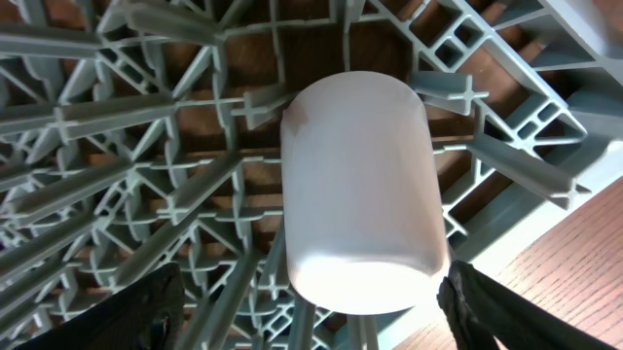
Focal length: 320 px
Input: Camera-to-spot at (112, 50) range? Answer in inches. A rough figure will do.
Output: Approx. 7 in
Input: Less than 15 in between the lens and the spot at (201, 329)?
Output: Yes
Input: i need the depth for the spot at (593, 239)
Answer in inches. A rough figure will do.
Output: Approx. 8 in
Input: Is the camera closer to the spot at (415, 322) than to the spot at (537, 218)?
Output: No
Input: Depth to the spot at (594, 47), please. Answer in inches. A rough figure will do.
Output: Approx. 5 in
Input: Could you estimate how far the spot at (564, 262) is from the camera? Answer in inches. A rough figure will do.
Output: Approx. 9 in
Input: how far is it the spot at (593, 239) to the spot at (415, 322)
Answer in inches. A rough figure will do.
Output: Approx. 5 in
